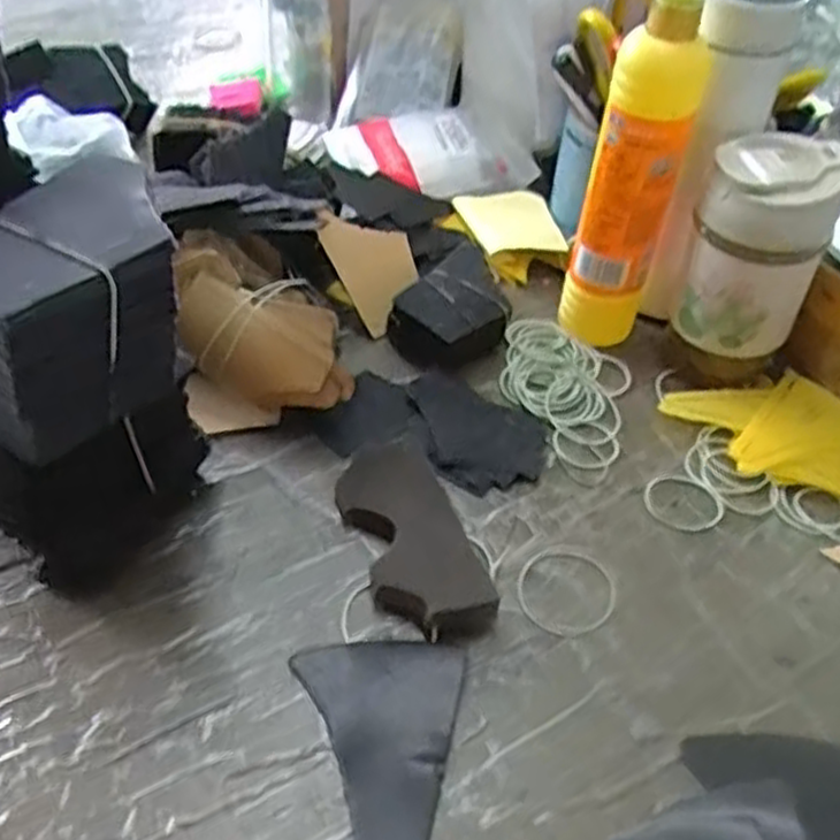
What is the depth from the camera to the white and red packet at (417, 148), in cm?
76.9
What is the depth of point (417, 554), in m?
0.469
